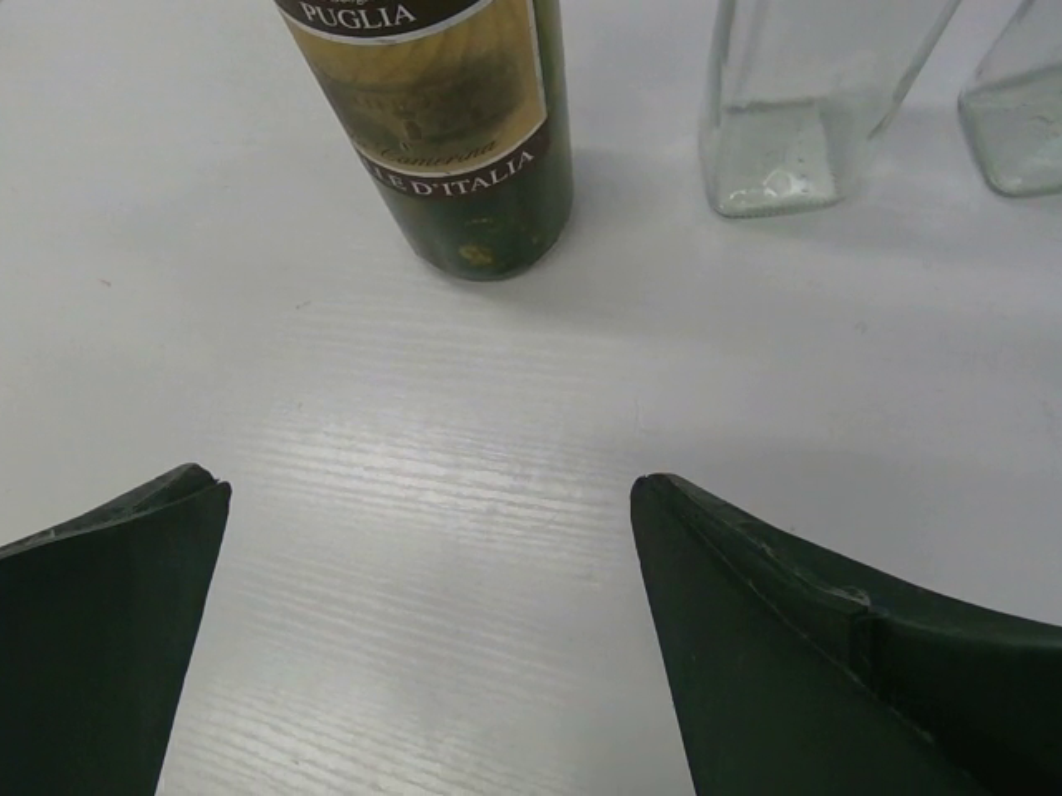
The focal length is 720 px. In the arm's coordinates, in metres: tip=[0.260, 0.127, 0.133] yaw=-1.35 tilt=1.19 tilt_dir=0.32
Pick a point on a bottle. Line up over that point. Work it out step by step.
Bottle: pixel (440, 70)
Spot straight below the gripper: (510, 544)
Offset right in the picture ≈ 0.003 m
Offset up in the picture ≈ 0.104 m
Picture right, in the arm's axes = (cos(yaw), sin(yaw)) = (cos(-1.35), sin(-1.35)) = (0.219, -0.976)
Picture up, in the arm's axes = (-sin(yaw), cos(yaw)) = (0.976, 0.219)
Move = offset right × picture right + offset up × picture up = 0.003 × (0.219, -0.976) + 0.104 × (0.976, 0.219) = (0.102, 0.020) m
New position = tip + move = (0.260, 0.127) + (0.102, 0.020) = (0.362, 0.147) m
Length of the move = √(0.102² + 0.020²) = 0.104 m
Already lined up (within 0.02 m)? 0.104 ≥ 0.02, so no
